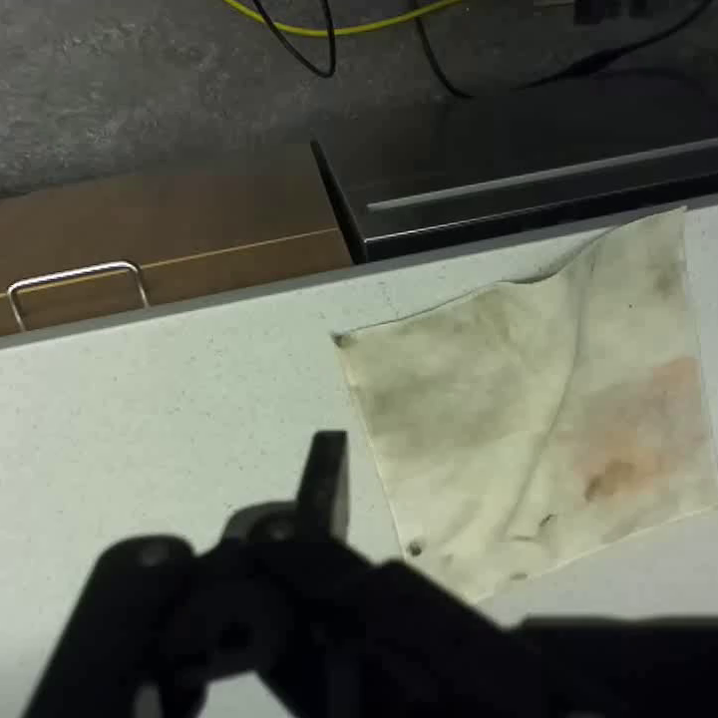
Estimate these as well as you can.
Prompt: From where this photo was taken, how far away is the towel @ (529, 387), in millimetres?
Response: 581 millimetres

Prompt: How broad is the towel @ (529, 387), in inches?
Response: 10.8 inches

